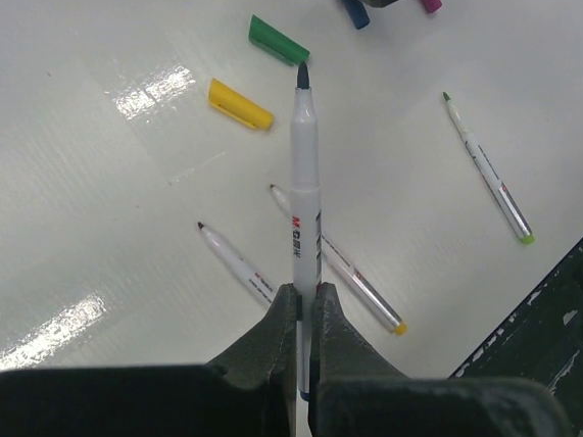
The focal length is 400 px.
**Question:** How broad is the yellow cap at (240,103)?
**Answer:** 1.5 cm

**Question:** quick check: the white pen at (303,182) or the yellow cap at (240,103) closer to cam?
**Answer:** The white pen

**Question:** Say the depth of the green cap at (278,39).
**Answer:** 24.9 cm

**Question:** Looking at this picture, how long is the yellow cap at (240,103)?
**Answer:** 4.1 cm

